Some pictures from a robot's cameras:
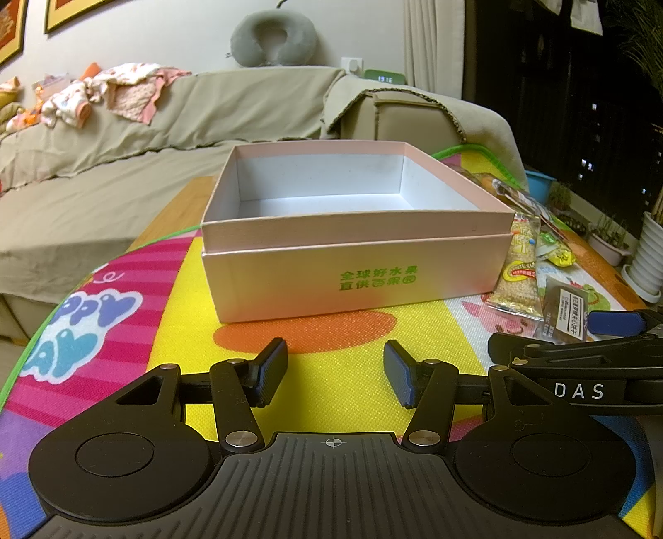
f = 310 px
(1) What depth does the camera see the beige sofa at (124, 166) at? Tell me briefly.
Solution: Depth: 76.4 cm.
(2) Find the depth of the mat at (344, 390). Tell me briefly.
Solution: Its depth is about 15.0 cm.
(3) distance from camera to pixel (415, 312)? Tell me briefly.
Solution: 20.0 cm.
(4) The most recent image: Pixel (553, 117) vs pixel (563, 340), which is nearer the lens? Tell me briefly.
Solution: Pixel (563, 340), I think.
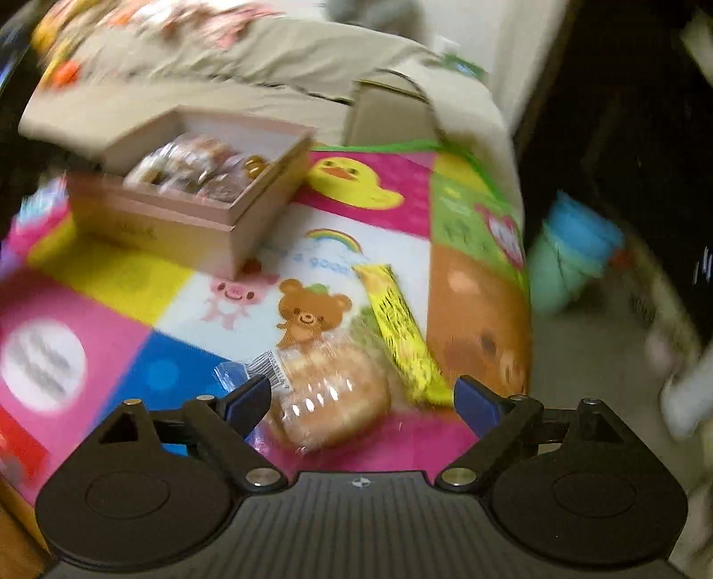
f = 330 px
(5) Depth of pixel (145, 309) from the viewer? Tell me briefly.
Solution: The depth is 20.8 cm.
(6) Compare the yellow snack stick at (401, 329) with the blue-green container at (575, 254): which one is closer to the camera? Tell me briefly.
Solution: Looks like the yellow snack stick.
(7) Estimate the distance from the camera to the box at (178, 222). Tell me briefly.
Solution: The box at (178, 222) sits about 21.1 cm away.
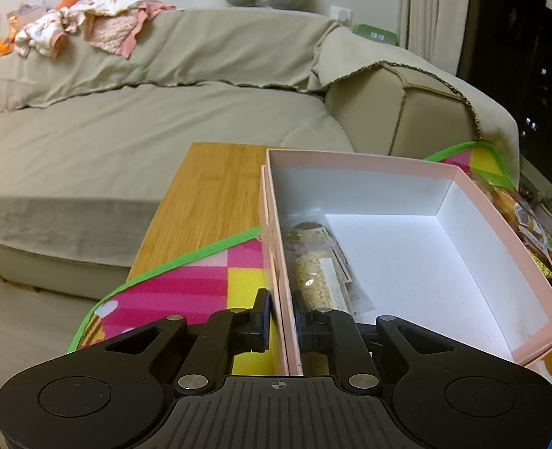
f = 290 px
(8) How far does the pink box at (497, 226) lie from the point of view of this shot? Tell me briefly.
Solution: Roughly 18.6 cm.
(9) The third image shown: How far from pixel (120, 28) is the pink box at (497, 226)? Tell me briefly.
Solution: Somewhere around 109.7 cm.
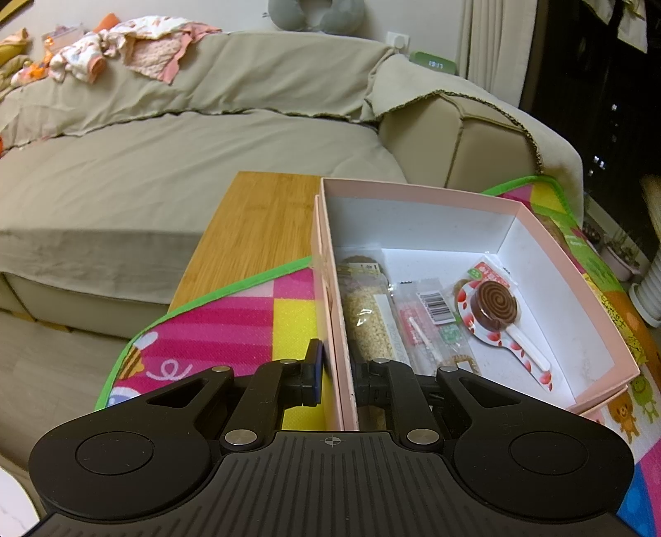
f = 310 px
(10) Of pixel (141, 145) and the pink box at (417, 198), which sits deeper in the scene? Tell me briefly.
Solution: Pixel (141, 145) is further.
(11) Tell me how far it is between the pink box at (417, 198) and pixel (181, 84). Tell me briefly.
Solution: Somewhere around 93.4 cm.
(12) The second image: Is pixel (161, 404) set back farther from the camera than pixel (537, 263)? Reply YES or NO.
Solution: NO
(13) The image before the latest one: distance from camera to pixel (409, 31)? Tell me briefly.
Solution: 74.5 cm, roughly.
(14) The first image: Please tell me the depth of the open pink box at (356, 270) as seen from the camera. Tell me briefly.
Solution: 17.7 cm from the camera.
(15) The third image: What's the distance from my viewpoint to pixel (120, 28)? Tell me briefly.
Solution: That's 70.4 cm.
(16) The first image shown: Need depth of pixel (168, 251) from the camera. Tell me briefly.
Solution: Its depth is about 24.4 cm.
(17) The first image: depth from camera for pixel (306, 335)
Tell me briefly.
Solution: Looks like 18.0 cm.
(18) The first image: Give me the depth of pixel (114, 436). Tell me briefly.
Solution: Roughly 5.0 cm from the viewpoint.
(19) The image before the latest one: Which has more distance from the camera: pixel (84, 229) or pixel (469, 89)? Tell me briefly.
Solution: I'd go with pixel (84, 229).
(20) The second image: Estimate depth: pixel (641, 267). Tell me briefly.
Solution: Close to 171.0 cm.
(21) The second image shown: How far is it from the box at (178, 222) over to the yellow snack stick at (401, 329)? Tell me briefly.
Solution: ~18.0 cm
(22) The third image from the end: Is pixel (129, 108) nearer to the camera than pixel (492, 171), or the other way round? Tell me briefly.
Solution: Pixel (492, 171) is closest.
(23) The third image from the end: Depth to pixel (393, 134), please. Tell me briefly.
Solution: 46.2 cm.
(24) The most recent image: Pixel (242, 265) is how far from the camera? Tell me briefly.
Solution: Somewhere near 25.4 cm.
